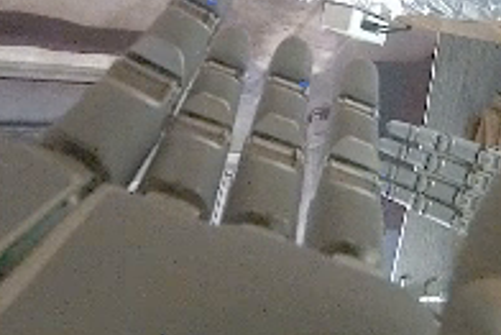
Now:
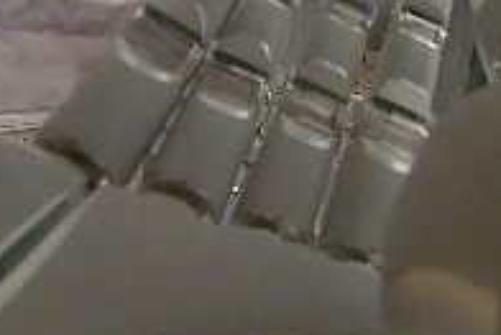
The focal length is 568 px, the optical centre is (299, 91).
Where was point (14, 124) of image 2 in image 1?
hidden
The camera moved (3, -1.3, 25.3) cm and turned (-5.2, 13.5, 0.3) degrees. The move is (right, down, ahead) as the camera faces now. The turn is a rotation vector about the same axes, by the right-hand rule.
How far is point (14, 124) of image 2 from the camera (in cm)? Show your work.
Match in image 1: hidden, so can't triangulate
Depth by eye ≈ 66.8 cm
